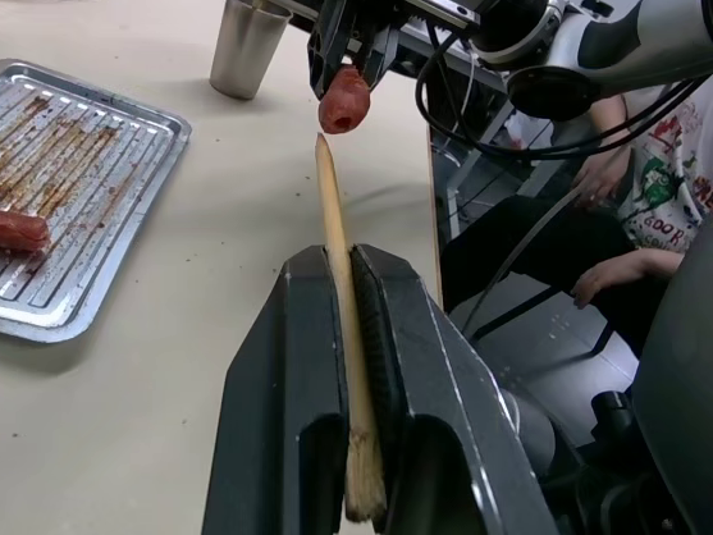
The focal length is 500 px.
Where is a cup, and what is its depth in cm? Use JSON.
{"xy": [247, 42], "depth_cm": 43.0}
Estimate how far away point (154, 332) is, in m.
0.227
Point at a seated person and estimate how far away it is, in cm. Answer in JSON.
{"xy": [630, 239], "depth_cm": 125.2}
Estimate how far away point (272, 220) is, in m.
0.329
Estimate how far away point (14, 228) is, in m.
0.228
